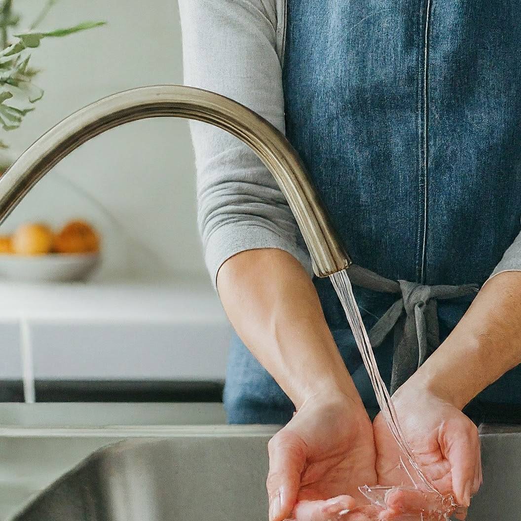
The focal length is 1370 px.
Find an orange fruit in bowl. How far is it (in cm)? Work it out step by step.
Location: (76, 239)
Edges: (52, 241), (99, 237)
Size in pixels = sqrt((99 - 52)**2 + (241 - 237)**2) = 47 px
True size ~ 7.3 cm
Depth = focal length * true size / size in pixels = 1370 * 7.3 / 47 = 212.8 cm
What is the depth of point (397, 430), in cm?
100.1
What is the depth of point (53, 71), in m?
2.207
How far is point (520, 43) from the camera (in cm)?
113.2
